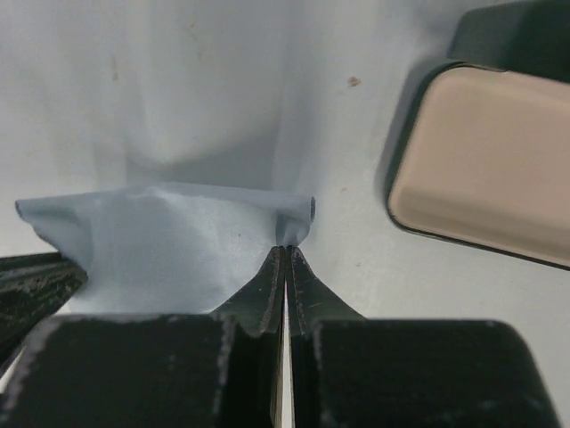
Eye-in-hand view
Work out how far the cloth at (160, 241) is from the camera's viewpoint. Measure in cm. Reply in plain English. 15.9 centimeters, roughly.
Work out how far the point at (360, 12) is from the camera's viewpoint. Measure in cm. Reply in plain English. Depth: 13.3 centimeters.
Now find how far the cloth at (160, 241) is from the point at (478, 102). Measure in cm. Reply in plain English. It comes to 14.9 centimeters.
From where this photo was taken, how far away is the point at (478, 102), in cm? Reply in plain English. Estimated at 14.0 centimeters.
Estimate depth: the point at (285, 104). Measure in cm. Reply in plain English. Depth: 15.0 centimeters.
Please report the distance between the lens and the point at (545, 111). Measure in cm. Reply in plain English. Maybe 13.8 centimeters.
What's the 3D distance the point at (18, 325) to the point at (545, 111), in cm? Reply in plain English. Looks like 21.4 centimeters.
